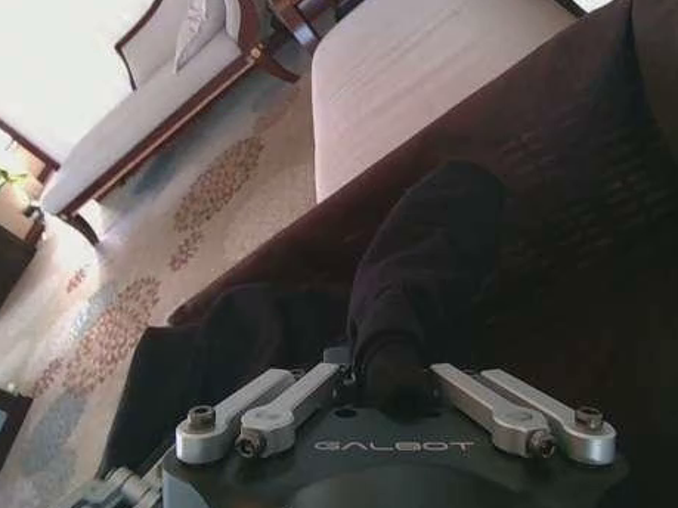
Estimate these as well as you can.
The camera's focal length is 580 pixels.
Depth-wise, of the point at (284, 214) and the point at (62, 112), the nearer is the point at (284, 214).
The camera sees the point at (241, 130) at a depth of 9.3 feet.
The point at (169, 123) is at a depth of 9.2 feet.
